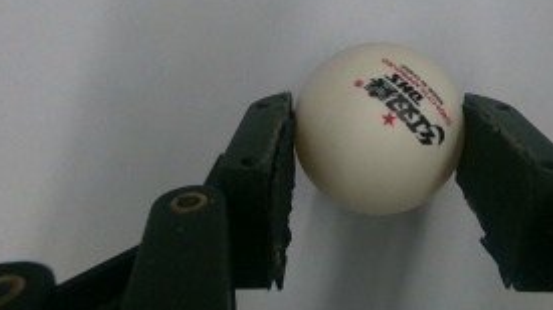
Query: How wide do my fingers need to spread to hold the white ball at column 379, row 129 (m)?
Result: around 0.034 m
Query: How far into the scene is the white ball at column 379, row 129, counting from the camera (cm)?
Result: around 7.9 cm
